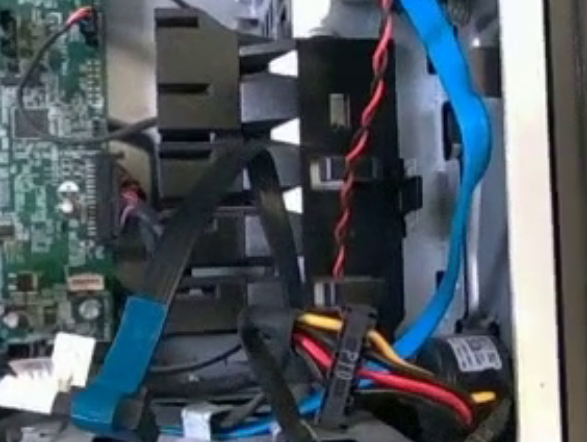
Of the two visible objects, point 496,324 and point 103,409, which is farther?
point 496,324

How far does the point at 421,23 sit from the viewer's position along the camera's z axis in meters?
0.206

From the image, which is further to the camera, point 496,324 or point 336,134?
point 336,134

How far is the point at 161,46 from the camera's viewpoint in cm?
25.4

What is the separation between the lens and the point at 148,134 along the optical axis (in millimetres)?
327

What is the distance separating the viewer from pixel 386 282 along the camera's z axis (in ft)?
0.816

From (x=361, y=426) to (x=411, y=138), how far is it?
0.090 m

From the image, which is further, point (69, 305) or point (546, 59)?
point (69, 305)

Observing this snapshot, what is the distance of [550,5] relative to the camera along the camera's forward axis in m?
0.192

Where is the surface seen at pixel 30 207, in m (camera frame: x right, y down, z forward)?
(-0.103, -0.005, 0.318)

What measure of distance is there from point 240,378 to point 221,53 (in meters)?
0.110

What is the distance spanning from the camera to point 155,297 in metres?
0.155

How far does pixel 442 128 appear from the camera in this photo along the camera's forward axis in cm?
25.6

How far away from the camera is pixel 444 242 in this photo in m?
0.247

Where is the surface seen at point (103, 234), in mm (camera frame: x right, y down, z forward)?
(-75, 5, 319)

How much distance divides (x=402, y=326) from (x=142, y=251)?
0.398 ft

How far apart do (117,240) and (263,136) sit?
0.094 m
